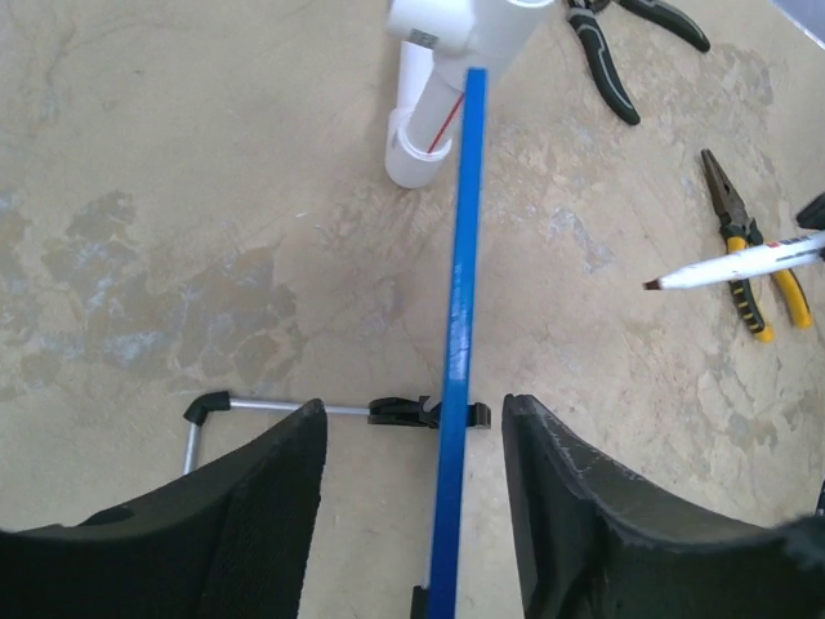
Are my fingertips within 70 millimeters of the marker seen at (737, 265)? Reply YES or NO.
NO.

